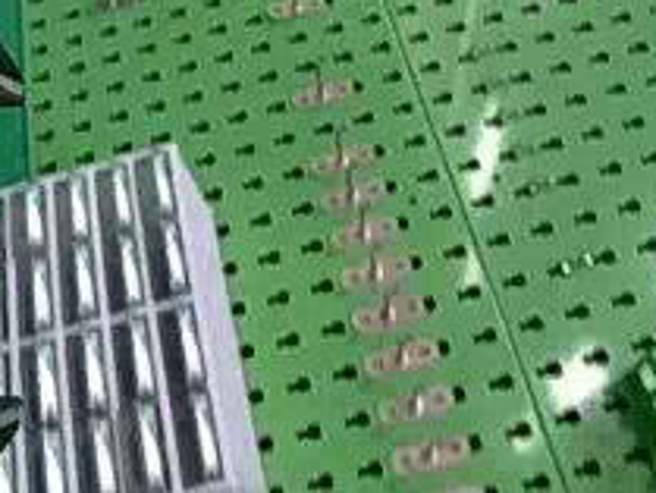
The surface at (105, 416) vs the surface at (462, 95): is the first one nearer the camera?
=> Yes.
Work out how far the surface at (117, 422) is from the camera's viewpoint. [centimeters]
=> The camera is 54.5 centimeters from the surface at (117, 422).
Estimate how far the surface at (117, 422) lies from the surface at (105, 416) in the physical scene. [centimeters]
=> Estimated: 1.2 centimeters.
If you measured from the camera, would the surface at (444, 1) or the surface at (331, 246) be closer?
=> That would be the surface at (331, 246).
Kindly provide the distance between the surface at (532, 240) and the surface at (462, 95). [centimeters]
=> Close to 20.4 centimeters.
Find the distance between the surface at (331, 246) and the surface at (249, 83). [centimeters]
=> It's about 25.6 centimeters.
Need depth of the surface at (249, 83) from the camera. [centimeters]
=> The surface at (249, 83) sits about 86.6 centimeters away.
